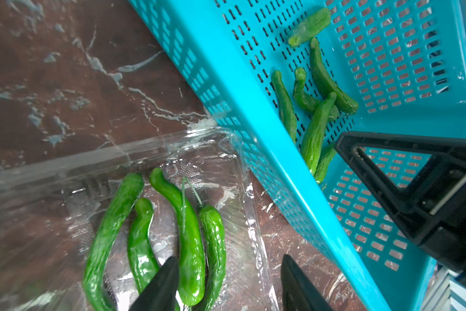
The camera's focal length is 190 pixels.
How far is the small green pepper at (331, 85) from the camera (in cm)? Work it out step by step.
Physical size ~ 8.7 cm
Opposite edges: (310, 53), (349, 114)
Size in the image = sqrt((349 - 310)**2 + (114 - 53)**2) = 72 px
Distance from the camera = focal length * physical size / size in the image = 190 * 8.7 / 72 = 23.0 cm
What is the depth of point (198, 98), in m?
0.167
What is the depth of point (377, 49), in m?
0.226
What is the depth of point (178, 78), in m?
0.160
